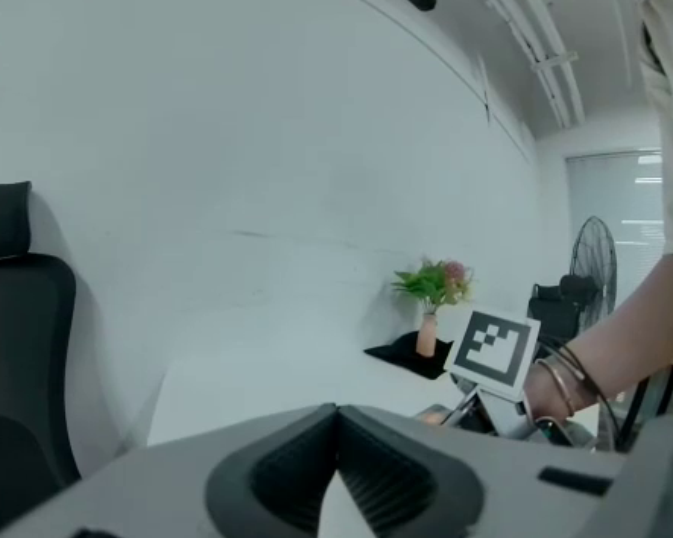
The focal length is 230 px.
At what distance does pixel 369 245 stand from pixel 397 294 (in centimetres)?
19.9

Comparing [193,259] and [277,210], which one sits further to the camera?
[277,210]

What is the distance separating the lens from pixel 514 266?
4.558 ft

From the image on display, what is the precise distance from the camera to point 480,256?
108.4 cm

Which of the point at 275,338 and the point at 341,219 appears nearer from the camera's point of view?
the point at 275,338

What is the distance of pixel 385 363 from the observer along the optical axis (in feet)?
1.895

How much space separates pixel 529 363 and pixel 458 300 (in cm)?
60.8

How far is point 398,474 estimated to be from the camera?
53 millimetres

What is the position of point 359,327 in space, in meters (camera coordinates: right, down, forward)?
(0.069, 0.176, 0.672)

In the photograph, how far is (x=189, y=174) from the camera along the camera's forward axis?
1.433 ft

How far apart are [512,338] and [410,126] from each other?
2.897ft

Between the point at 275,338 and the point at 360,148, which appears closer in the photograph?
the point at 275,338

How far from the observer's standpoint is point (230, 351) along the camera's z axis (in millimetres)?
484

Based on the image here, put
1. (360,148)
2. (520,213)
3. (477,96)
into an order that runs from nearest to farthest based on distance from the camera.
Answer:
(360,148) → (477,96) → (520,213)

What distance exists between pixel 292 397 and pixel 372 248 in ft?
1.552

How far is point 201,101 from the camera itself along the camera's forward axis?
1.424 feet

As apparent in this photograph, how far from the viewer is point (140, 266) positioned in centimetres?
39.1

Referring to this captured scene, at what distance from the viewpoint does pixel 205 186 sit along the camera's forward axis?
456 mm

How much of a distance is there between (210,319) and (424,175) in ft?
2.792

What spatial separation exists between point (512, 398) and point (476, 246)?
1.101 metres

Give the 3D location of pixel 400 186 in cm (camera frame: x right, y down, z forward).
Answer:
(21.5, -28.5, 75.1)

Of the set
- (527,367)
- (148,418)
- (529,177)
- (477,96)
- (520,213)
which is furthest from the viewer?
(529,177)

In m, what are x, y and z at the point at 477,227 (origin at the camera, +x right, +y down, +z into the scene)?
(0.717, -0.225, 1.057)
